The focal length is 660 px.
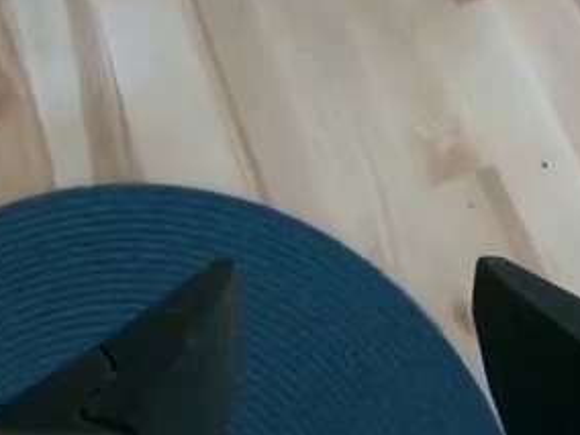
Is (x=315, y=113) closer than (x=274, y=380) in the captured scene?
No

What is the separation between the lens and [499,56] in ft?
1.20

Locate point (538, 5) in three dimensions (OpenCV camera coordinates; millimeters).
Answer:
(144, -123, 375)

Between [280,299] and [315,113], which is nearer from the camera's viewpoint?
[280,299]

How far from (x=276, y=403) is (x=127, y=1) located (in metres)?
0.23

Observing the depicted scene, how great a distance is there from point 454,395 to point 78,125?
0.23 metres

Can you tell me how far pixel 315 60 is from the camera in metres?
0.37

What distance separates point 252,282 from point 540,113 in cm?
18.1

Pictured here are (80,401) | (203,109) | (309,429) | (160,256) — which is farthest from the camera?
(203,109)

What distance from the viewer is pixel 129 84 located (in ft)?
1.19

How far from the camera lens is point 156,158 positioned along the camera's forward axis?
350mm

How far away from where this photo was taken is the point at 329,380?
0.32m

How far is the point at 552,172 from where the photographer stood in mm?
347

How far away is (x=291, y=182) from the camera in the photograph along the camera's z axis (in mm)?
346

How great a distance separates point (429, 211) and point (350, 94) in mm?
77

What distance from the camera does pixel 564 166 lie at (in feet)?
1.14

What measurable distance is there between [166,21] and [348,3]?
0.10 meters

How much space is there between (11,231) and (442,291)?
21.7 cm

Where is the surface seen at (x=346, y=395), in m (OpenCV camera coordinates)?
(0.027, 0.082, 0.315)

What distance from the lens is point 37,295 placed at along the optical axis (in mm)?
329

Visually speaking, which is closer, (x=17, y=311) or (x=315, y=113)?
(x=17, y=311)

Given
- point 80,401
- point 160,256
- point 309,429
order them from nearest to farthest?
1. point 80,401
2. point 309,429
3. point 160,256

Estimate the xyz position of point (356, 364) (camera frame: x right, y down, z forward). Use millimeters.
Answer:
(32, 69, 319)
